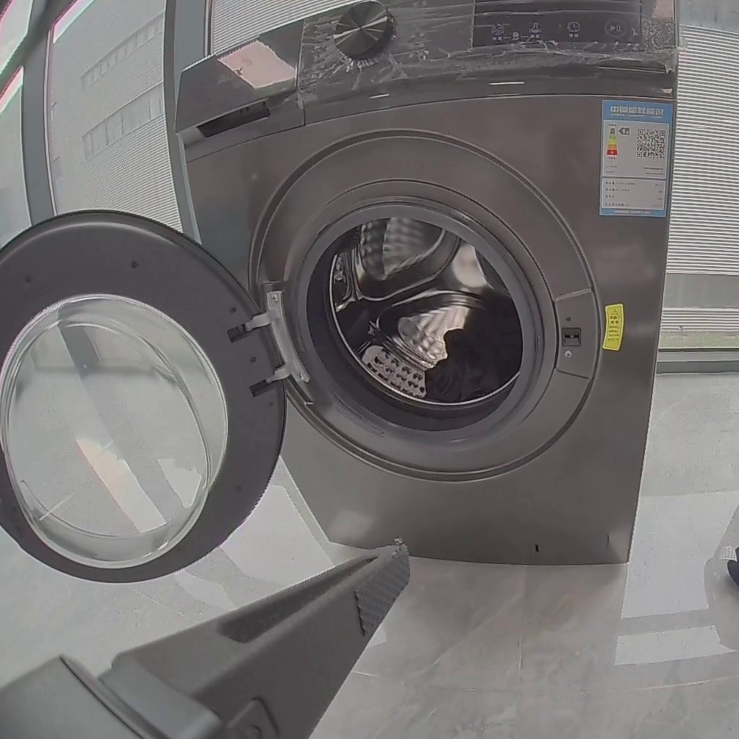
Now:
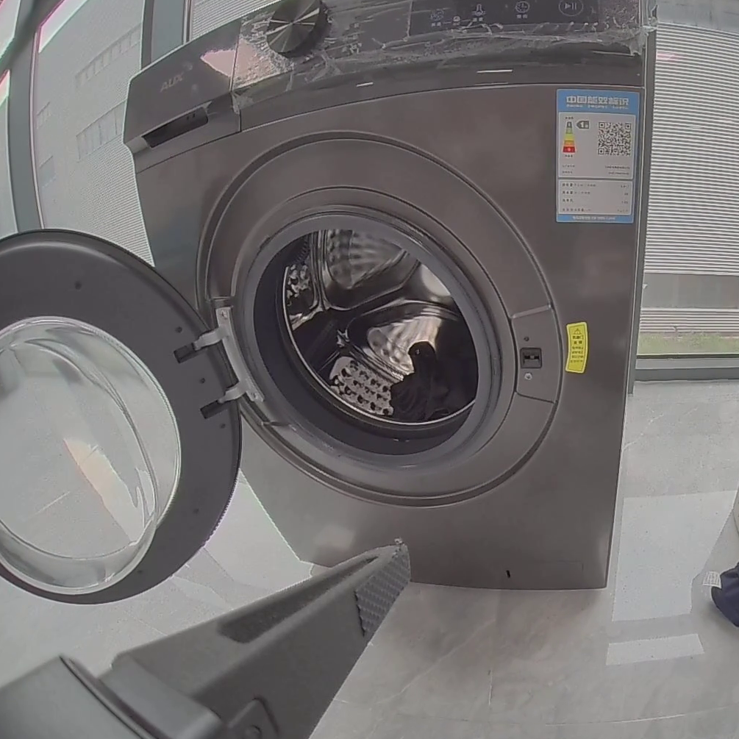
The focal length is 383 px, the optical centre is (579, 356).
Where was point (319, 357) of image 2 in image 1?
[354, 344]
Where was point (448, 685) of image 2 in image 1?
[479, 657]
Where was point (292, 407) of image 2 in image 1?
[338, 386]
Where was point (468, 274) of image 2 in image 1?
[517, 260]
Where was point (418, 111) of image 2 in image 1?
[477, 114]
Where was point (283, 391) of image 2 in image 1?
[330, 371]
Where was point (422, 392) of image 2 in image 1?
[457, 375]
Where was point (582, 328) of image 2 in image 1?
[619, 309]
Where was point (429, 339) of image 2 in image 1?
[460, 327]
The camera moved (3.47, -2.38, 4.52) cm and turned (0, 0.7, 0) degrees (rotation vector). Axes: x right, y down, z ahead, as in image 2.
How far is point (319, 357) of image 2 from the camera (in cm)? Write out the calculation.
Match in image 1: (354, 344)
Lens distortion: too large to triangulate
Depth by eye ≈ 60.3 cm
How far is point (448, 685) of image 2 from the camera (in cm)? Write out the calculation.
Match in image 1: (479, 657)
Lens distortion: too large to triangulate
Depth by eye ≈ 45.0 cm
